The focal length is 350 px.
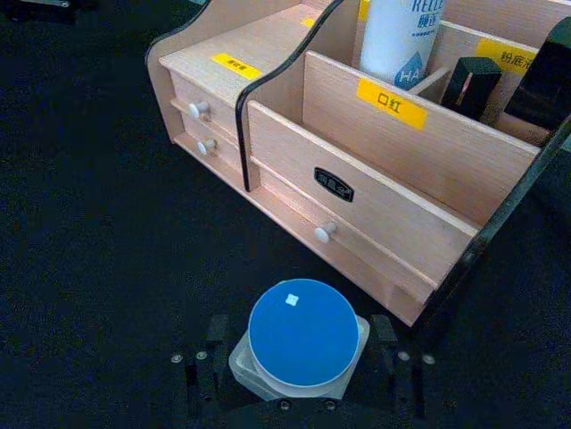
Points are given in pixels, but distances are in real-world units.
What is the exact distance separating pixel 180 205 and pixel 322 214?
0.12 meters

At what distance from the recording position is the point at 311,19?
33.8 cm

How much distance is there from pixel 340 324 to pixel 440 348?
91mm

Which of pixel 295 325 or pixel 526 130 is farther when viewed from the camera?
pixel 526 130

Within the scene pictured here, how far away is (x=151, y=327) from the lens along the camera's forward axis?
227 millimetres

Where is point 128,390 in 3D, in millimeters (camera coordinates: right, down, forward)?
(-90, 102, 203)

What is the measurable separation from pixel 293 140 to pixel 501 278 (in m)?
0.17

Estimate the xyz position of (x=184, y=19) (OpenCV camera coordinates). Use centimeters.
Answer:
(-15.6, -30.7, 54.7)

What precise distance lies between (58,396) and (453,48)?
0.33 metres

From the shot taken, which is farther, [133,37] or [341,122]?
[133,37]

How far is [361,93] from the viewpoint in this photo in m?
0.23

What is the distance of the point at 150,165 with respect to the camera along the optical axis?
326 mm

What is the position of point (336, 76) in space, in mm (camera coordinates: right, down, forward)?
(36, -94, 238)

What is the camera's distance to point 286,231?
0.905ft

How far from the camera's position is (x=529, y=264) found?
25.1 cm

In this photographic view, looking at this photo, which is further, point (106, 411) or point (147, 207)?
point (147, 207)

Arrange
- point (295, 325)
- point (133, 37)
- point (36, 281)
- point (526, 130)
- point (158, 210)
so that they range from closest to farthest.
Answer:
point (295, 325)
point (526, 130)
point (36, 281)
point (158, 210)
point (133, 37)

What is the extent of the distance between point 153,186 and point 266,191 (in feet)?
0.34

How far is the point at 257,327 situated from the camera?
166 millimetres

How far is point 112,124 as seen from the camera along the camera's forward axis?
1.207ft

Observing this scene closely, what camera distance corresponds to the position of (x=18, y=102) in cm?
39.5

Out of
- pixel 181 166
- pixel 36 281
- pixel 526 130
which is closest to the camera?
pixel 526 130

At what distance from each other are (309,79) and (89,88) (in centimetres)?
29.9
